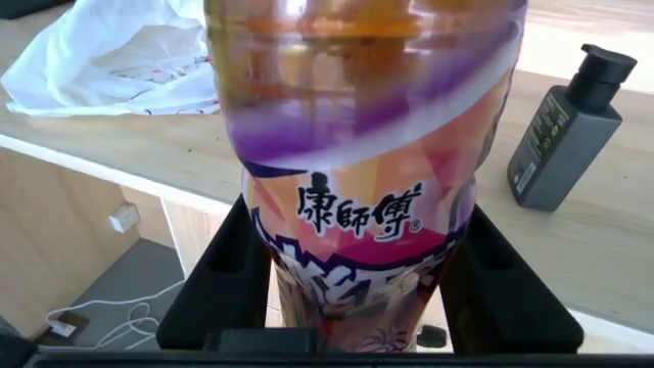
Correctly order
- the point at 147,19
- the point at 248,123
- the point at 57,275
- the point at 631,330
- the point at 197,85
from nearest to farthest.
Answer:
the point at 248,123 < the point at 631,330 < the point at 197,85 < the point at 147,19 < the point at 57,275

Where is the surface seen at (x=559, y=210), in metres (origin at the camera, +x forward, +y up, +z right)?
(0.321, -0.025, 0.221)

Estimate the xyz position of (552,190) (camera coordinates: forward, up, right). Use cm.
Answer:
(29.9, -0.6, 19.9)

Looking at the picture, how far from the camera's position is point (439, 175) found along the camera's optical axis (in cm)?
6.7

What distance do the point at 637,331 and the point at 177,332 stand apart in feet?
0.979

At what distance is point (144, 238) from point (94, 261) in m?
0.215

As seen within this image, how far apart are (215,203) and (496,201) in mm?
262

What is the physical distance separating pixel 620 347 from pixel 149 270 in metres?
1.425

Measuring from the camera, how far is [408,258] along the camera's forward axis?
7.8cm

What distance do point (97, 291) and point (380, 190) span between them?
1.505 metres

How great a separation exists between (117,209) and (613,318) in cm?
142.0

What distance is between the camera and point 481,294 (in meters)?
0.076

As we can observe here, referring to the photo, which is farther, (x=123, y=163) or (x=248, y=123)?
(x=123, y=163)

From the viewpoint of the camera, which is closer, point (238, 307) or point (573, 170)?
point (238, 307)

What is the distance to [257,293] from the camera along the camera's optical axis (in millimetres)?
82

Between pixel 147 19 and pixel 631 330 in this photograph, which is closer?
pixel 631 330

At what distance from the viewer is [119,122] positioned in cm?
38.3

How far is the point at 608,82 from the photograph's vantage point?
25.4 centimetres

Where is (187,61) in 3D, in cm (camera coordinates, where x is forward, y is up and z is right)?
(53.8, 19.5, -22.4)

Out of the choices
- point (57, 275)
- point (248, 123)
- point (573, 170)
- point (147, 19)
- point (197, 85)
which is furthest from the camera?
point (57, 275)

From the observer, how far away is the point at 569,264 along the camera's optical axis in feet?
0.893

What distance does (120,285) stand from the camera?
1263 mm

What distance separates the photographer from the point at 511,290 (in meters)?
0.075
